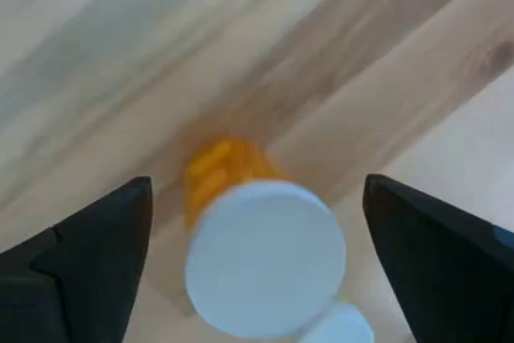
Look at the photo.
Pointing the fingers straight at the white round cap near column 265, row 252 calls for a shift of 0.002 m right and 0.015 m down.
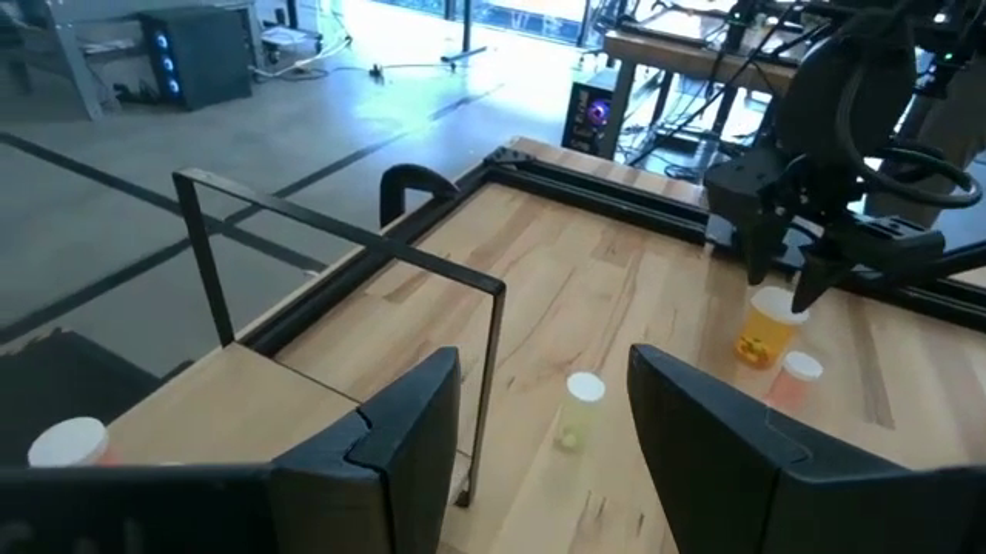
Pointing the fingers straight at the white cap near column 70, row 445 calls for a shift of 0.199 m left and 0.087 m down.
